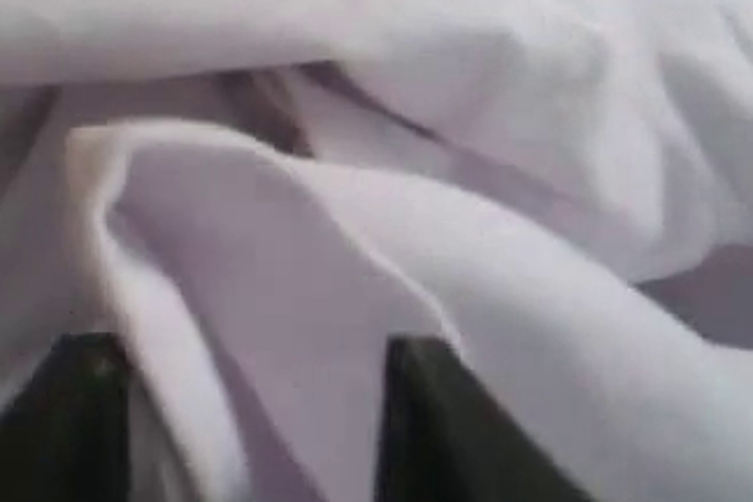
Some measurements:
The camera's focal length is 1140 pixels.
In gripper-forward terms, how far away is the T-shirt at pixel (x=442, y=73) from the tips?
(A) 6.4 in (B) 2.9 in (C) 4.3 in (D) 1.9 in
B
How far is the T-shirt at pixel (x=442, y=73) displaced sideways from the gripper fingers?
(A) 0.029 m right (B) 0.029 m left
A
